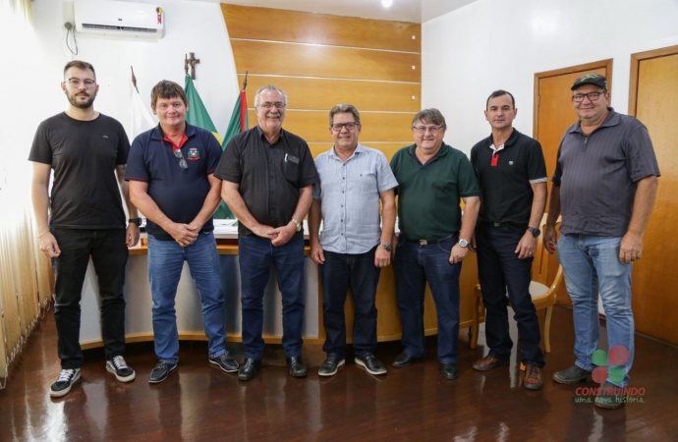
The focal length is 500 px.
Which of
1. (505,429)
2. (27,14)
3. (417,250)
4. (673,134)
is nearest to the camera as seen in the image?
(505,429)

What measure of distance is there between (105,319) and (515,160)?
2350 millimetres

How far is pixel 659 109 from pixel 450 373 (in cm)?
221

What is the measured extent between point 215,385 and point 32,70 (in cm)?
299

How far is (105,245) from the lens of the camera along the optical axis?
2598mm

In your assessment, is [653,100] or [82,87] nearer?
[82,87]

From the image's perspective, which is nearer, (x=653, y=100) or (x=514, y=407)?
(x=514, y=407)

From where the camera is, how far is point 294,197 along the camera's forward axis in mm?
2598

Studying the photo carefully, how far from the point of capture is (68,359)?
264 centimetres

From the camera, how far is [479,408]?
94.5 inches

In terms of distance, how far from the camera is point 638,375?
9.02 feet

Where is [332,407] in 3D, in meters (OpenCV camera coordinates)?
(-0.03, 0.90, 2.42)

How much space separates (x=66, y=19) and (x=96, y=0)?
1.01 ft

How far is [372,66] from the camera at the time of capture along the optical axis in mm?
5414

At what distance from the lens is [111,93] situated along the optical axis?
453 centimetres

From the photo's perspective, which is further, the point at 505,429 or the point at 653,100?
the point at 653,100

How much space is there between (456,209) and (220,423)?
61.9 inches

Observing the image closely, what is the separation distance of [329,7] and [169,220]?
10.9 feet

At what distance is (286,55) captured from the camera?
506 centimetres

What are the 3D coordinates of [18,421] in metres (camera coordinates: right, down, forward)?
(-1.48, 0.92, 2.30)

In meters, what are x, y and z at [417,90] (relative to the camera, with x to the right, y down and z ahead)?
(0.88, -1.47, 5.62)

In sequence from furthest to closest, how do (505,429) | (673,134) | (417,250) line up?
(673,134)
(417,250)
(505,429)

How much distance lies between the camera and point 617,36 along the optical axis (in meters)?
3.50
